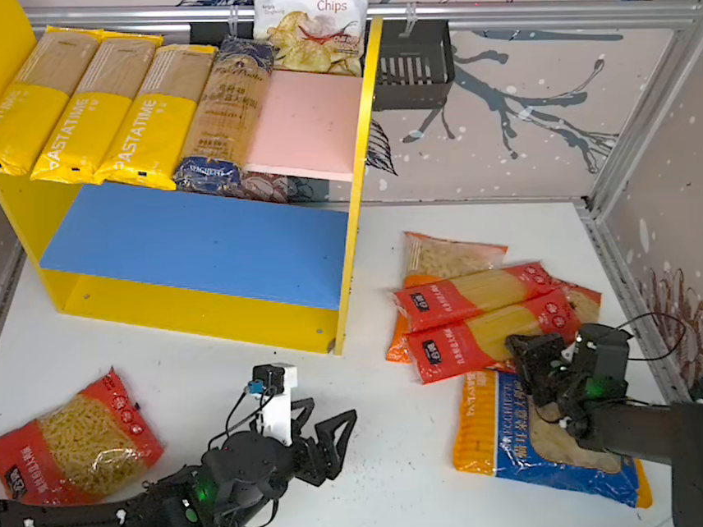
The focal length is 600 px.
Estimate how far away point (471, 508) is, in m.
0.856
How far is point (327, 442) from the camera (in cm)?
69.0
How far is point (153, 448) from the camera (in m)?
0.879
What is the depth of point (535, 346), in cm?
85.8
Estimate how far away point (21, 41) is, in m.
0.859
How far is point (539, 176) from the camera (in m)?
1.228
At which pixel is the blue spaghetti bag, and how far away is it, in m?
(233, 107), 0.750 m
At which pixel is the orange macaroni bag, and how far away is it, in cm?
(426, 258), 108.8 cm
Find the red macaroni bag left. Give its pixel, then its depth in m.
(82, 451), 0.863 m
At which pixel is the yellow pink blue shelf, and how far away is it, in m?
(269, 258), 0.961 m
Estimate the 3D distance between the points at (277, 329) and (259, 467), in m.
0.431
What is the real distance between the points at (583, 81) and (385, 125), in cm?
35.6
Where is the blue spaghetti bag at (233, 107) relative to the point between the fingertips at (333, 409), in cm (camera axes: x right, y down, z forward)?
-12.8, -38.8, -3.2
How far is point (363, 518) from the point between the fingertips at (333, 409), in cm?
18.8
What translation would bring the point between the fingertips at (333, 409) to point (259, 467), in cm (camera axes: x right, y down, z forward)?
-9.0, 1.2, -18.1
